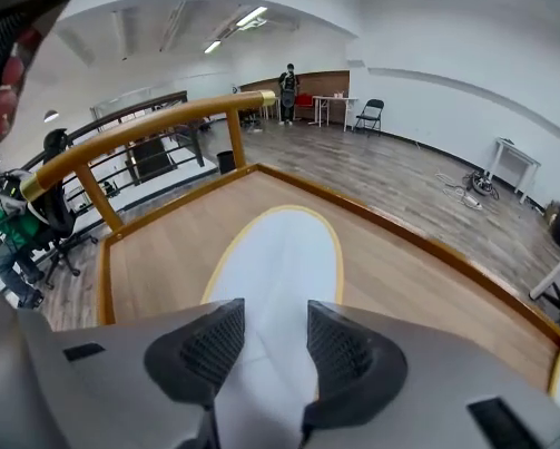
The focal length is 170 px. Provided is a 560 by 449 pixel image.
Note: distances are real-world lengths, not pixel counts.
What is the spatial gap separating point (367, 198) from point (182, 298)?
1.565 meters

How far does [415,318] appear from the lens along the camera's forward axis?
0.111 meters

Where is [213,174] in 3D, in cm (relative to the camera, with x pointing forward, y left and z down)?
(200.4, 85.0, -63.7)

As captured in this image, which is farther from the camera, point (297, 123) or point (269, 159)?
point (297, 123)

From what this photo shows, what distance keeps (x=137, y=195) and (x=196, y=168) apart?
78.9cm

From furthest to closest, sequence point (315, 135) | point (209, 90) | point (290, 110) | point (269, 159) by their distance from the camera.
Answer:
point (209, 90) > point (290, 110) > point (315, 135) > point (269, 159)

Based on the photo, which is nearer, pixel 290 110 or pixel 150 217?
pixel 150 217

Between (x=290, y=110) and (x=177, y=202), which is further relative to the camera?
(x=290, y=110)

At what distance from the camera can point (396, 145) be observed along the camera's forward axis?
8.916 feet

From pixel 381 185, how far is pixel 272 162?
52.73 inches

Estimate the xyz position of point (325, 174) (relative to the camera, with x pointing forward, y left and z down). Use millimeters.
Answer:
(1786, -506, -551)

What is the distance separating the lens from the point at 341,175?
69.02 inches

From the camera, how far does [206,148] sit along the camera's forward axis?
116.64 inches

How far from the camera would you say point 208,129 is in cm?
478.0

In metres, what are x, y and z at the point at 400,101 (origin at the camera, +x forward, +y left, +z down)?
(2.570, -2.486, -2.486)

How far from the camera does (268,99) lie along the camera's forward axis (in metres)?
0.260

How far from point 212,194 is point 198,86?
277.71 inches

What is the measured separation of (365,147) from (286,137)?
1.491 metres

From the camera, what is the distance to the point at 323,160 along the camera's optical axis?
2078 mm

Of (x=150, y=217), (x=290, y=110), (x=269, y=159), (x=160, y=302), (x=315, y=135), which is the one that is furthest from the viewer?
(x=290, y=110)

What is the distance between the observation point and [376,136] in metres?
3.155

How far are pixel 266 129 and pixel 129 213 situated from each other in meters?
3.488

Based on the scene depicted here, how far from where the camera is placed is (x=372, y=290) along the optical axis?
13.3 centimetres
